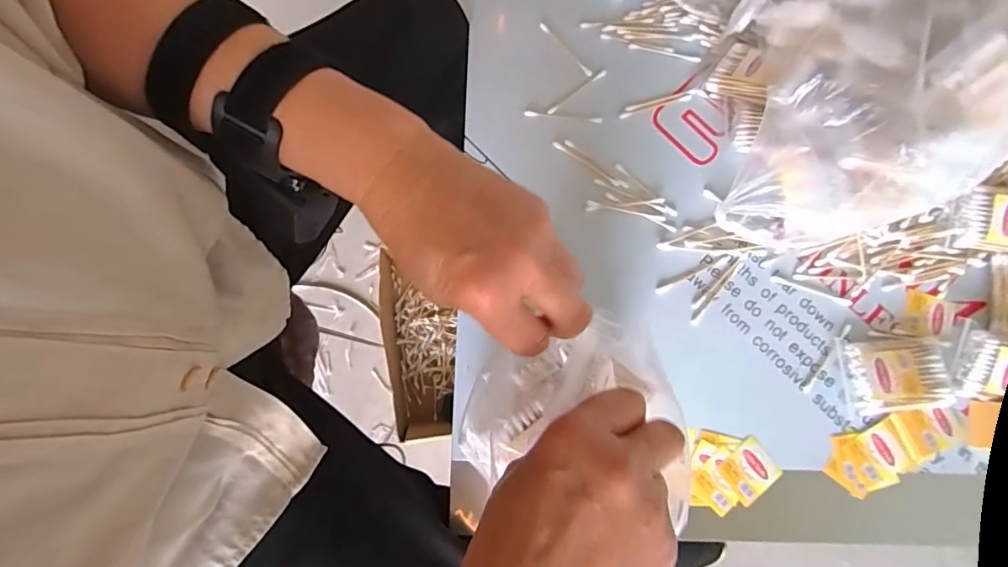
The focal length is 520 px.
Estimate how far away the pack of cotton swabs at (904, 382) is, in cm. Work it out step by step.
Edges: (843, 381), (951, 381)
Physical span: about 9.2 cm
Apparent span = 951 - 843 = 108 px
Distance = focal length * physical span / apparent span = 520 * 9.2 / 108 = 44.3 cm
